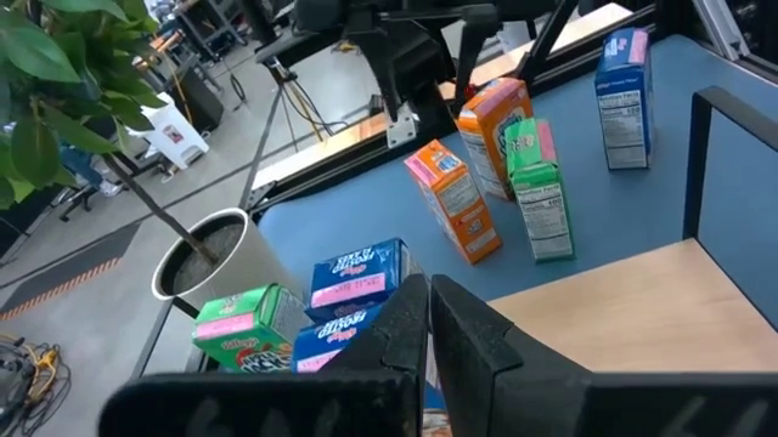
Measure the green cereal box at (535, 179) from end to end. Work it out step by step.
True span ~ 13.5 cm
Edges: (522, 121), (554, 258)
Span in the image = sqrt((554 - 522)**2 + (258 - 121)**2) = 141 px
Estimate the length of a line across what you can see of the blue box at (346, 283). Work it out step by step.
True span ~ 7.4 cm
Edges: (310, 296), (413, 261)
Span in the image = sqrt((413 - 310)**2 + (296 - 261)**2) = 109 px
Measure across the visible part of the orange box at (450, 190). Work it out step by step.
True span ~ 13.2 cm
Edges: (424, 145), (487, 252)
Span in the image = sqrt((487 - 424)**2 + (252 - 145)**2) = 124 px
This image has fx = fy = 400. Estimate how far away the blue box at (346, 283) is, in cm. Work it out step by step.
Depth = focal length * true span / span in the image = 400 * 7.4 / 109 = 27.2 cm
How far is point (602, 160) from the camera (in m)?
0.448
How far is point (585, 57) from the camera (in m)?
0.574
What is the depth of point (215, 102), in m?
4.292
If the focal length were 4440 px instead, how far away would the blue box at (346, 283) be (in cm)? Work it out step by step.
Depth = focal length * true span / span in the image = 4440 * 7.4 / 109 = 301.4 cm
